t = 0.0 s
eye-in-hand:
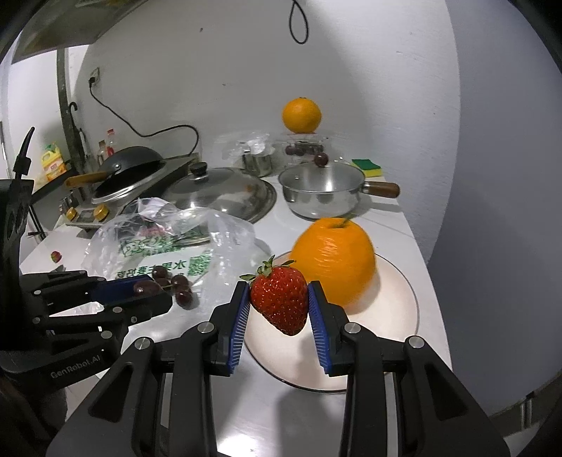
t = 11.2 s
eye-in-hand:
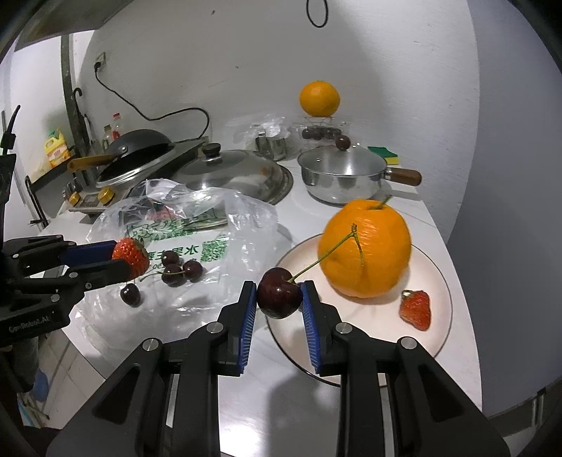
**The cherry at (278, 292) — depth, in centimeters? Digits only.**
10.9

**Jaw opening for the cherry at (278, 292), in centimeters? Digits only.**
2.3

